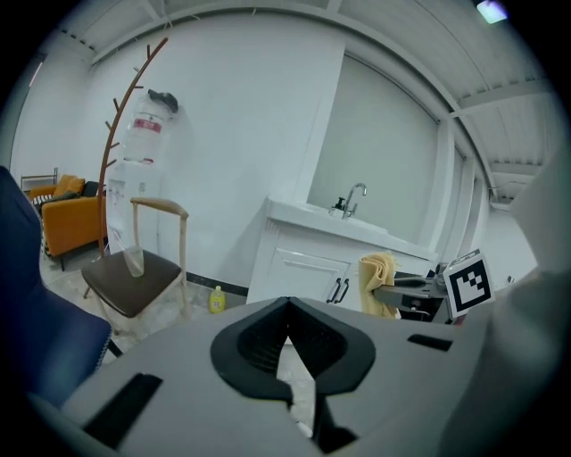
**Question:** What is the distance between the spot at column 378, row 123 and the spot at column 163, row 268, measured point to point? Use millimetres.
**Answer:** 1863 mm

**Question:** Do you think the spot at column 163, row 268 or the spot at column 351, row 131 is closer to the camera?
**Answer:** The spot at column 163, row 268

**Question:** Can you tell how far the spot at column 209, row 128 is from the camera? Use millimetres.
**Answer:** 710 mm

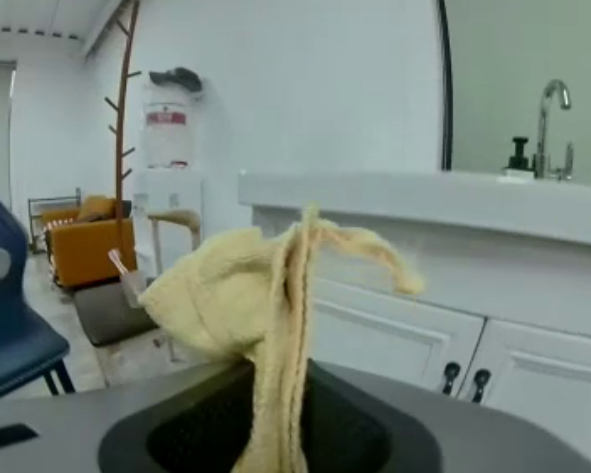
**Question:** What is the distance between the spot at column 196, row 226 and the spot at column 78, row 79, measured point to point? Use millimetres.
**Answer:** 4124 mm

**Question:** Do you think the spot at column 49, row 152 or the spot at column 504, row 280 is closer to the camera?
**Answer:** The spot at column 504, row 280

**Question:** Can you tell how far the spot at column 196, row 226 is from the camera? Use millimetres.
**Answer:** 686 mm

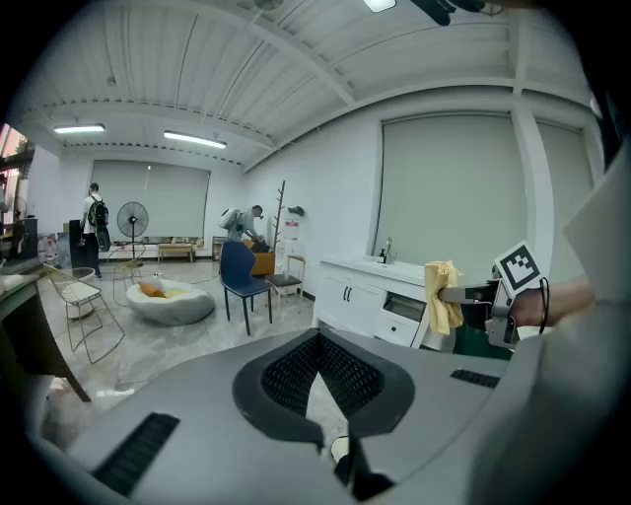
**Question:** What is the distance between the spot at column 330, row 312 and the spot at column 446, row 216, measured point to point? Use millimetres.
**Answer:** 1428 mm

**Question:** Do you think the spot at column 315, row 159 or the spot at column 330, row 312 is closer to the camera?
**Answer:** The spot at column 330, row 312

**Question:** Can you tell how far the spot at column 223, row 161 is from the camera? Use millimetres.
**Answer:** 3753 mm

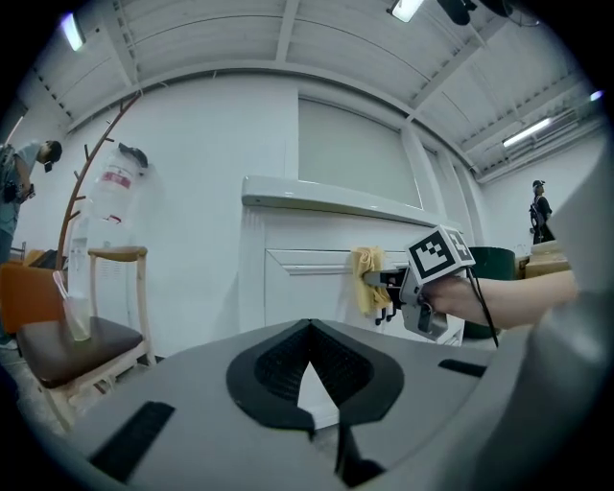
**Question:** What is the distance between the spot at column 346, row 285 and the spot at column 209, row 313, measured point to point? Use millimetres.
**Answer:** 707 mm

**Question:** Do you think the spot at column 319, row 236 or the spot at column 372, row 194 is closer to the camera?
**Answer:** The spot at column 319, row 236

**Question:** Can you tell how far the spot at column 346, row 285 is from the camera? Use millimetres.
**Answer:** 319 mm

